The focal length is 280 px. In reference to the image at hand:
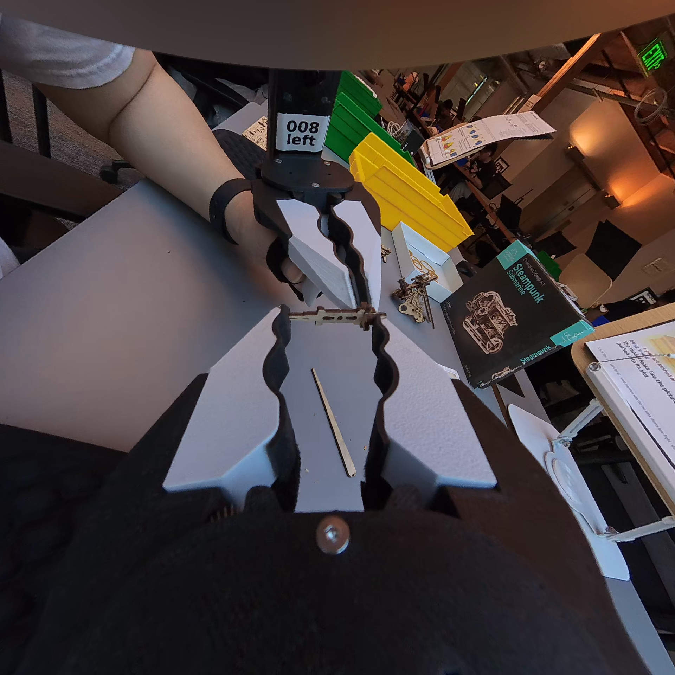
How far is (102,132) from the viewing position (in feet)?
0.957

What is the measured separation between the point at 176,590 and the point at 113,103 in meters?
0.389

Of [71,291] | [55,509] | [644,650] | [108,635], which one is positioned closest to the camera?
[108,635]

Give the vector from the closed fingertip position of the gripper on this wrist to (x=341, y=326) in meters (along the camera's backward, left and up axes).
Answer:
(-0.202, -0.007, 0.000)

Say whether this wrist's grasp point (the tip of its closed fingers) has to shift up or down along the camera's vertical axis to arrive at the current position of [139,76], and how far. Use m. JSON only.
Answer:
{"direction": "up", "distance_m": 0.231}

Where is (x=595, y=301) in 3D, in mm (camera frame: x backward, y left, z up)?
(-1797, -1639, 231)

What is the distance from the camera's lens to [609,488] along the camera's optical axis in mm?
1036

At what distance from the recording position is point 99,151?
1265 millimetres

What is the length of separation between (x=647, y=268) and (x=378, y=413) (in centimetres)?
574.9

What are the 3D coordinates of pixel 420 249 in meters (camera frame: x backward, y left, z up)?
(-0.695, -0.204, 0.215)

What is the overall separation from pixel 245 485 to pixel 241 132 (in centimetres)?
62.2

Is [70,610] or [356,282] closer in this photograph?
[70,610]

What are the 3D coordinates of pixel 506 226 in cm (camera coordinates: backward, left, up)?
(-237.7, -142.1, 93.1)

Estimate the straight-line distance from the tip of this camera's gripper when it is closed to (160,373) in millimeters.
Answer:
142

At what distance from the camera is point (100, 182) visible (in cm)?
40.8

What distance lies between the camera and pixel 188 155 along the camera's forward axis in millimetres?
287

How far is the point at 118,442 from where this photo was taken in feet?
0.558

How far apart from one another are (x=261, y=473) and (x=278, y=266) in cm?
18.3

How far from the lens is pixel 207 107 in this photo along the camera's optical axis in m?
0.942

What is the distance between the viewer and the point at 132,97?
27.2 cm

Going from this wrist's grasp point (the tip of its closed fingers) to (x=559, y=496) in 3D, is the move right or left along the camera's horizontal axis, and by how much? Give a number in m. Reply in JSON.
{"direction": "right", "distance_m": 0.048}

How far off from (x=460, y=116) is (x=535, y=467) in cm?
575.1

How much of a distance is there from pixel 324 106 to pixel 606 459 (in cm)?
146.4

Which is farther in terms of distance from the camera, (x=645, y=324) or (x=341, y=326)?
(x=645, y=324)

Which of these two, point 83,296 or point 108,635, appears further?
point 83,296

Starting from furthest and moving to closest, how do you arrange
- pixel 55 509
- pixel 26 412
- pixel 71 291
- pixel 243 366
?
pixel 71 291 > pixel 26 412 > pixel 55 509 > pixel 243 366

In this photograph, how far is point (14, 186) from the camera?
33.6 centimetres
